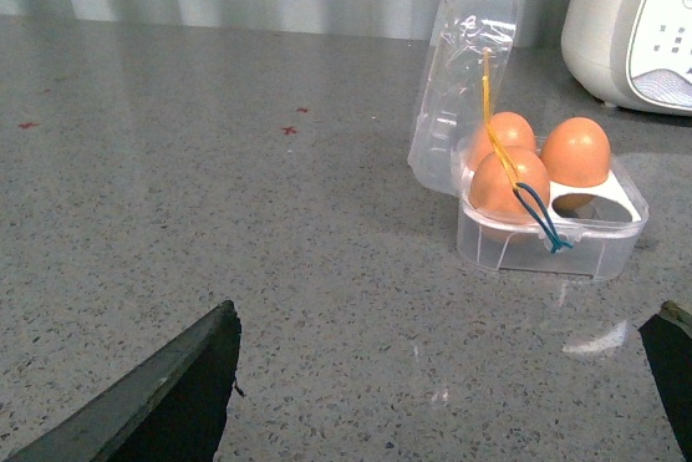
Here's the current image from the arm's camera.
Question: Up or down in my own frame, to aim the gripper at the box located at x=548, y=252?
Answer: down

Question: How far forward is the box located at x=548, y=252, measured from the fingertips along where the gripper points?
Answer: 14 centimeters

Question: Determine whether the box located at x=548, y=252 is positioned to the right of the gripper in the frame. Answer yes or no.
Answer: yes

